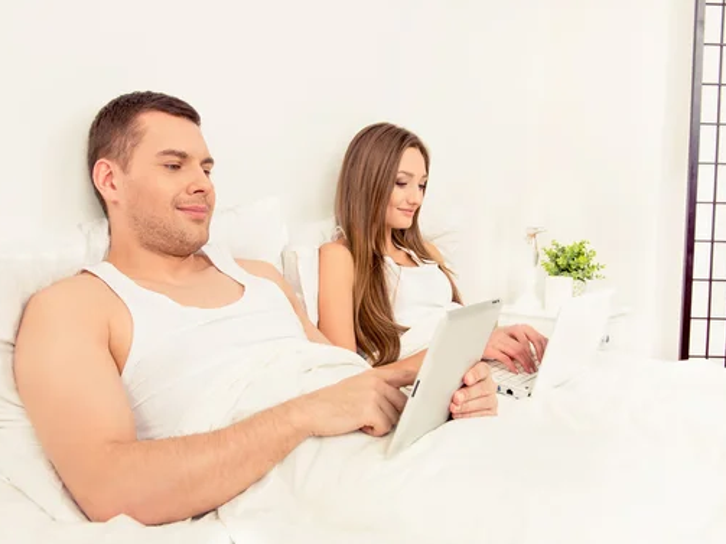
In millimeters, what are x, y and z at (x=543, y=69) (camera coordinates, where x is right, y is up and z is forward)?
(970, 1085, 3343)

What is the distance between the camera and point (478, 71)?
2677mm

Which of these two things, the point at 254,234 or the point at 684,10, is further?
the point at 684,10

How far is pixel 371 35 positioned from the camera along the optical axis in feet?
6.73

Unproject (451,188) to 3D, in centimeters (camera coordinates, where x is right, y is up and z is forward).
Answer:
(36, 34, 254)

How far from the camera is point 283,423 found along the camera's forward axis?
91 cm

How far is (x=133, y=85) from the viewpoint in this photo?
1273 millimetres

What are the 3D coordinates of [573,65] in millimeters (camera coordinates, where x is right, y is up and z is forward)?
(1115, 1091, 3289)

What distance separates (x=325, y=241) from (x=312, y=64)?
1.67 feet

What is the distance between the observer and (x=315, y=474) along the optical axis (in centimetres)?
90

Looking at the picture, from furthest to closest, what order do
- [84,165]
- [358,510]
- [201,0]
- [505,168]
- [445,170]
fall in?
[505,168] > [445,170] > [201,0] > [84,165] > [358,510]

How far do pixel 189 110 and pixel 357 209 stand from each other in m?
0.67

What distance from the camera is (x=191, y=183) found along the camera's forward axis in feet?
3.76

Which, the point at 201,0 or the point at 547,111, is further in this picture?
the point at 547,111

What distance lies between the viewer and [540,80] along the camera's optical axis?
3314 millimetres

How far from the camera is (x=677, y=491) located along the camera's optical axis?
2.62ft

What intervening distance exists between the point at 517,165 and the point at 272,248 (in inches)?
77.5

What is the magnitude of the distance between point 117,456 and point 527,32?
2936mm

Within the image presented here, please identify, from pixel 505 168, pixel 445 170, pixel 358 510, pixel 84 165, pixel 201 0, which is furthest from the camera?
pixel 505 168

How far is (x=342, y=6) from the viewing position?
191 centimetres

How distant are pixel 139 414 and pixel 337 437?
323 millimetres

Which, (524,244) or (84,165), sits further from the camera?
(524,244)

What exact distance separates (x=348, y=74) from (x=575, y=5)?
192cm
